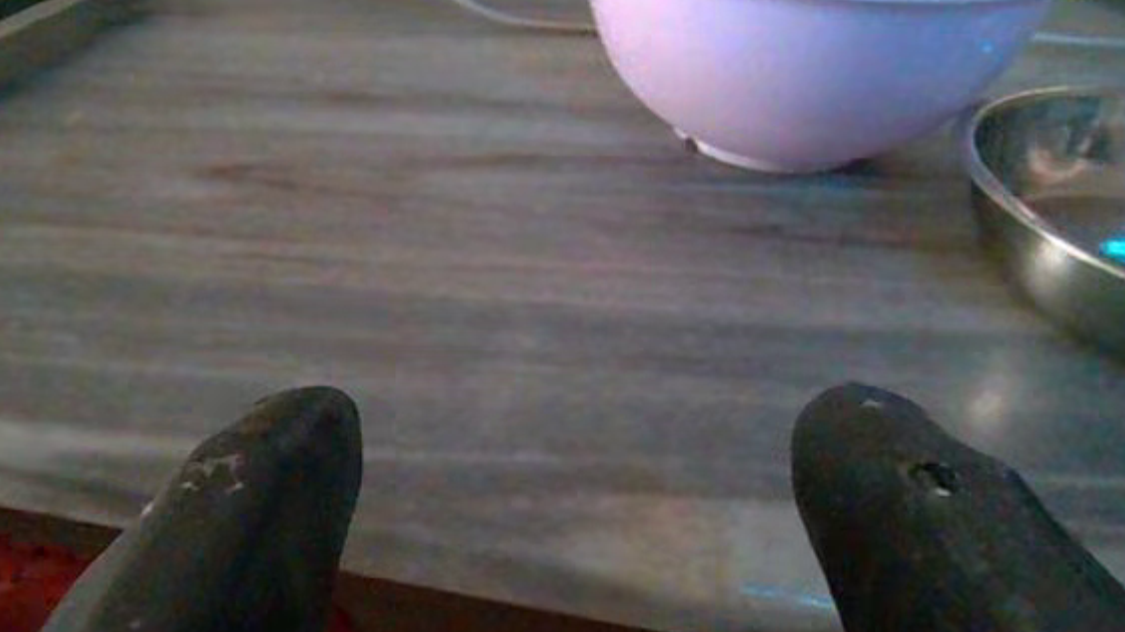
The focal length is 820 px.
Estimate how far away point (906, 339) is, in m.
0.216
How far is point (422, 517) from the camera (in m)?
0.165
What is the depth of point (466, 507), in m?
0.168
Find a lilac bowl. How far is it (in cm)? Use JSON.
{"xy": [812, 29], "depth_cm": 20.6}
